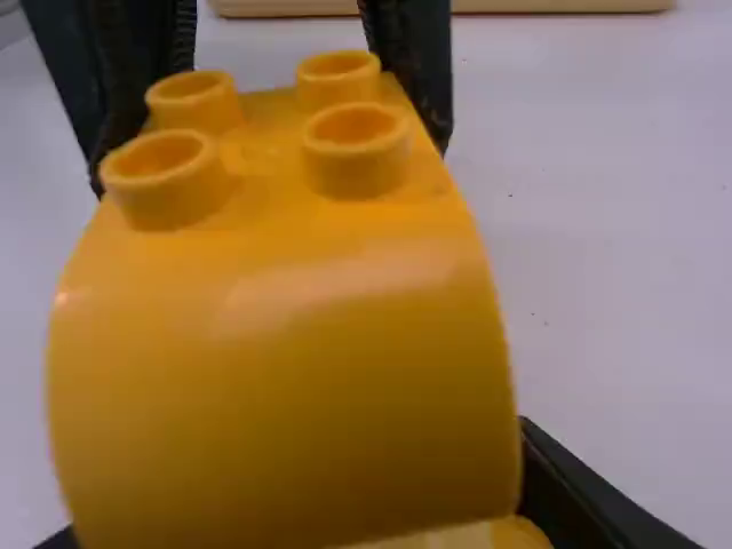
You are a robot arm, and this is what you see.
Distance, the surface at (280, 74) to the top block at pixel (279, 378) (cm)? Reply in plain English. The distance separating the surface at (280, 74) and the top block at pixel (279, 378) is roughly 27.8 centimeters.
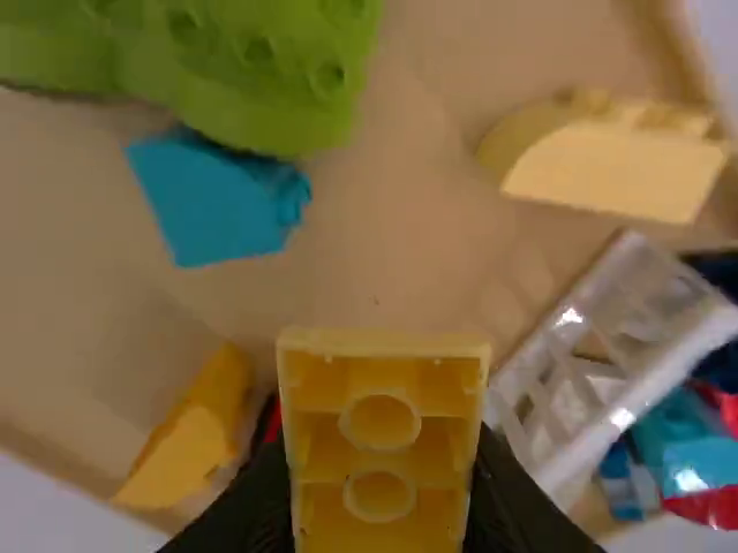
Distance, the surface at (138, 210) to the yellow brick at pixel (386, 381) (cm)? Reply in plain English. The distance separating the surface at (138, 210) and the yellow brick at pixel (386, 381) is roughly 10.1 centimeters.
